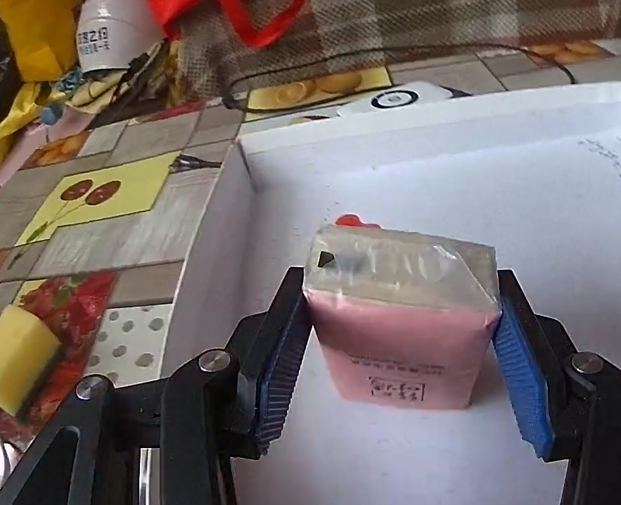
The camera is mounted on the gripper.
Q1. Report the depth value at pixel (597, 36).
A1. Approximately 44 centimeters.

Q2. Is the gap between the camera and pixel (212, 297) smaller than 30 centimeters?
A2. yes

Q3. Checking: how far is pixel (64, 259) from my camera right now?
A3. Depth: 30 centimeters.

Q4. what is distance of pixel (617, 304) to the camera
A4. 16 centimeters or so.

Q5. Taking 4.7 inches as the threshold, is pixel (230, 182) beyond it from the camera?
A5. yes

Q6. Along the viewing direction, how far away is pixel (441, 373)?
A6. Estimated at 12 centimeters.

